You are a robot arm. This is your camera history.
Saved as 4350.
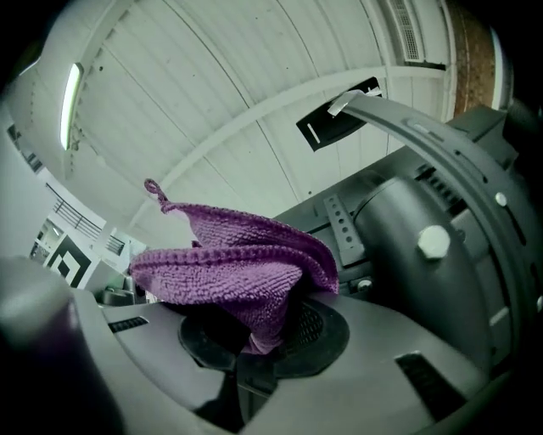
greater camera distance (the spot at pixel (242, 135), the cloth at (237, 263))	The spot at pixel (242, 135).
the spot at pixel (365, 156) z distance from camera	1.4 m.
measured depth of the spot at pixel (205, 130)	1.1 m.
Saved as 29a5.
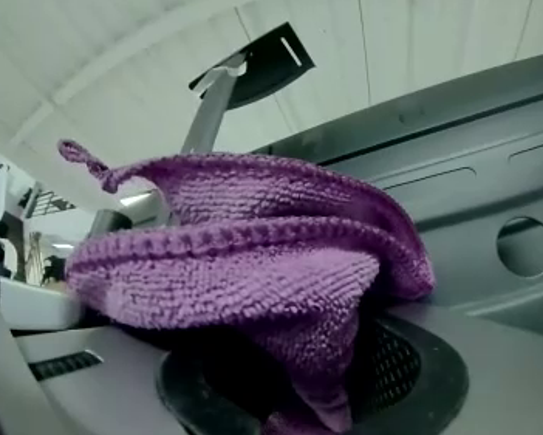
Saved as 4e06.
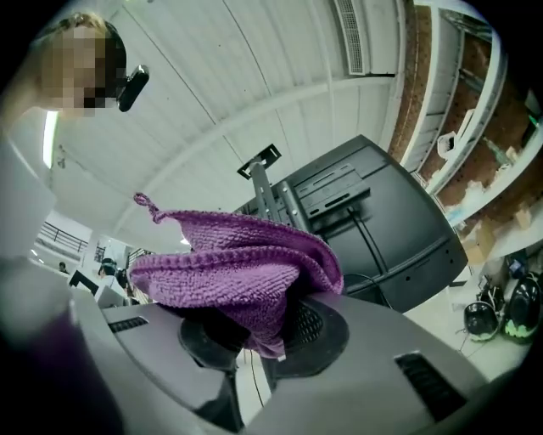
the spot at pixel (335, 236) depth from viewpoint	0.4 m.
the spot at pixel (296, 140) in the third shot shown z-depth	1.7 m.
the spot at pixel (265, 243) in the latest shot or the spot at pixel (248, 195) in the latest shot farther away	The spot at pixel (248, 195) in the latest shot.
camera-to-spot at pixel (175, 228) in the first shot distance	2.2 m.
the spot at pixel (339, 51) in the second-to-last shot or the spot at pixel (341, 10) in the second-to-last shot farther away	The spot at pixel (339, 51) in the second-to-last shot.
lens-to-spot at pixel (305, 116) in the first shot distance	0.3 m.
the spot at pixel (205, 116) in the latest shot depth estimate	1.1 m.
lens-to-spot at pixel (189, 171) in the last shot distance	1.6 m.
